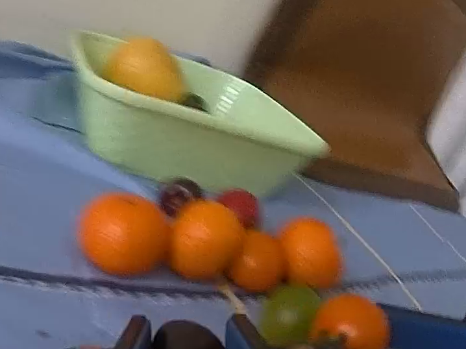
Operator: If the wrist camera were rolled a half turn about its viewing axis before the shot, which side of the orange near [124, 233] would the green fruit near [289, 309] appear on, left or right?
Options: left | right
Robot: left
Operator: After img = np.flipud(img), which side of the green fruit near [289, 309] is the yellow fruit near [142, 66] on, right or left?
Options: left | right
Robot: left
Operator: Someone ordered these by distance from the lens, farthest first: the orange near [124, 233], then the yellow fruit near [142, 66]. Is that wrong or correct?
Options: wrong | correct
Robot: wrong
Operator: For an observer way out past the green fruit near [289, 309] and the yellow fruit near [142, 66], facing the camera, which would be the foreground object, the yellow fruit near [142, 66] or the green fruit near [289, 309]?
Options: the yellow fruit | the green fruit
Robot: the yellow fruit
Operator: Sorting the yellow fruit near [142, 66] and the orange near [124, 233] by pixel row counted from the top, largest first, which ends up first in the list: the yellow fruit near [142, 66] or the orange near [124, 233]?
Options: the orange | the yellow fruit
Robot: the orange
